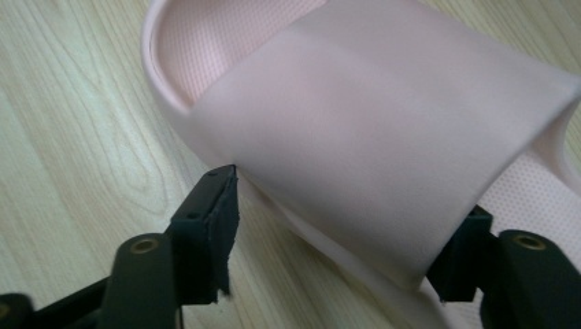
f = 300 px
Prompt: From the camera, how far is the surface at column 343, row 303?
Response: 5.4 inches

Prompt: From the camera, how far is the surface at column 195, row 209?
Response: 2.8 inches

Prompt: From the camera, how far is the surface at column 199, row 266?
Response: 2.7 inches

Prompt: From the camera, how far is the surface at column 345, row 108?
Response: 3.6 inches

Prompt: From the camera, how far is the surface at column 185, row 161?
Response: 5.6 inches

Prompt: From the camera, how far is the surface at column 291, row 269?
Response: 5.4 inches

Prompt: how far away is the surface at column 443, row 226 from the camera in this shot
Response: 3.0 inches

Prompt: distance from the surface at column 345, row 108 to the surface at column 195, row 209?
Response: 2.1 inches

